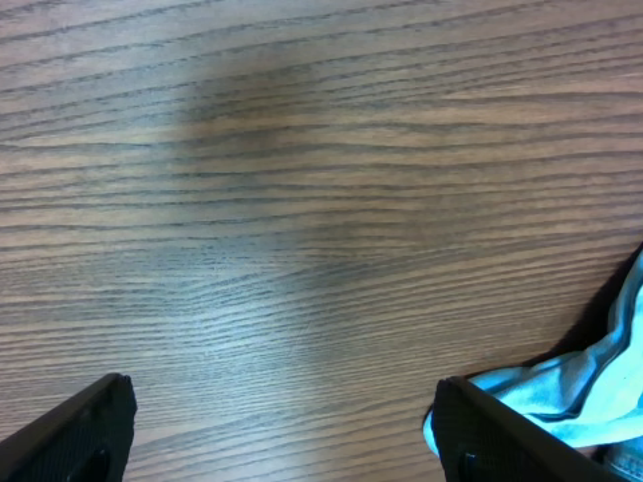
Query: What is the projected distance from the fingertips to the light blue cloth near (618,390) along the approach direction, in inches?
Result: Approx. 3.6 in.
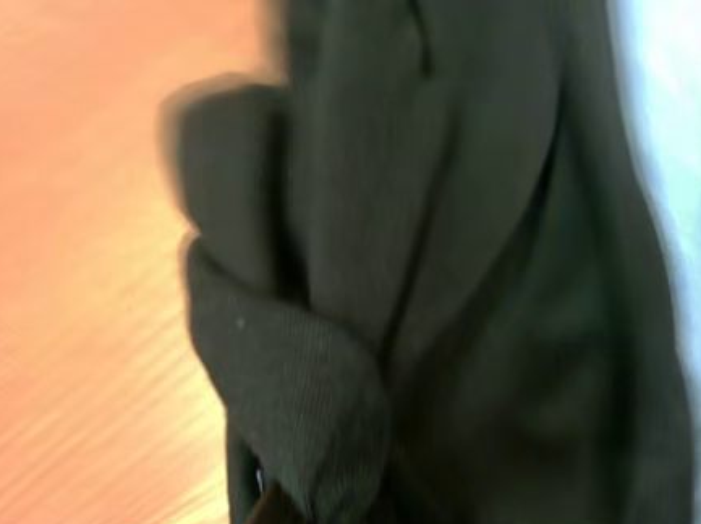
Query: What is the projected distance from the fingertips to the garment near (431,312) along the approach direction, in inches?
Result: Approx. 5.2 in.
